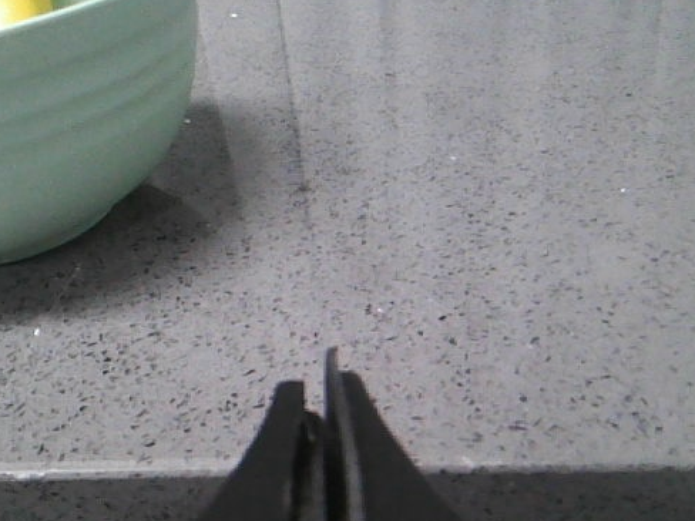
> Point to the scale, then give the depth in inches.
No scale in view, so I can't say.
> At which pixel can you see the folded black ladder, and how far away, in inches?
I don't see any folded black ladder in this image.
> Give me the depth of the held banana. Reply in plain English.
I'd need a view that shows the held banana, and this one doesn't.
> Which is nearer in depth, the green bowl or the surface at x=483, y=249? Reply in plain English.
That's the green bowl.
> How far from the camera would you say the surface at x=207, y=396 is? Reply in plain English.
Approximately 8.1in.
